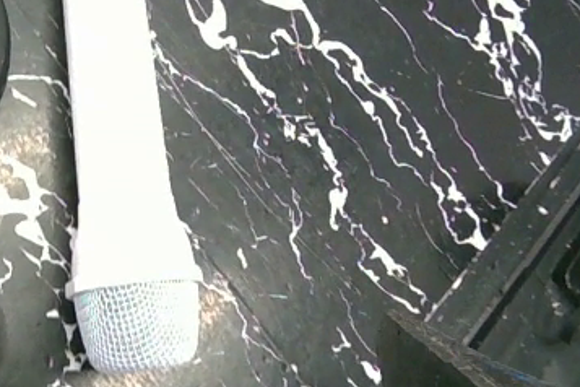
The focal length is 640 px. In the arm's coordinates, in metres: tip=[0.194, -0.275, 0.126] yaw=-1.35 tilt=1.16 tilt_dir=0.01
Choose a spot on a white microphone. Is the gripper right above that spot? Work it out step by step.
White microphone: at (134, 285)
Where the gripper would land: (96, 349)
Gap right in the image ≈ 0.008 m
Gap up in the image ≈ 0.021 m
Image right, in the arm's axes = (cos(yaw), sin(yaw)) = (cos(-1.35), sin(-1.35)) = (0.219, -0.976)
Image up, in the arm's axes = (-sin(yaw), cos(yaw)) = (0.976, 0.219)
Move = gap right × image right + gap up × image up = 0.008 × (0.219, -0.976) + 0.021 × (0.976, 0.219) = (0.022, -0.003) m
Goal = tip + move = (0.194, -0.275) + (0.022, -0.003) = (0.216, -0.278) m
Distance to move = √(0.022² + (-0.003)²) = 0.022 m
Lined up (within 0.02 m)? 0.022 ≥ 0.02, so no
